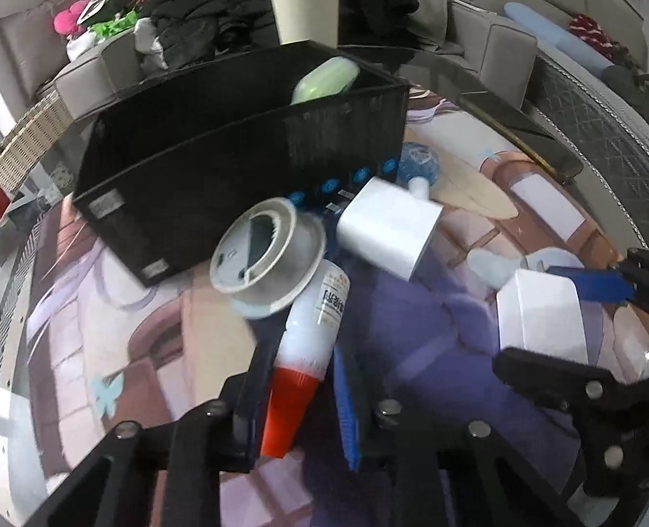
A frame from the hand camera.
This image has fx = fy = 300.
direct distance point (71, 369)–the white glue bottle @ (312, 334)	14.7 centimetres.
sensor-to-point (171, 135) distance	19.3 centimetres.
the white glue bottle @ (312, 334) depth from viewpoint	11.6 centimetres.
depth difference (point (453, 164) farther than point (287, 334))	9.0 centimetres.
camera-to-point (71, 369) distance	11.9 centimetres.
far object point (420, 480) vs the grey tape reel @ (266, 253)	The grey tape reel @ (266, 253).
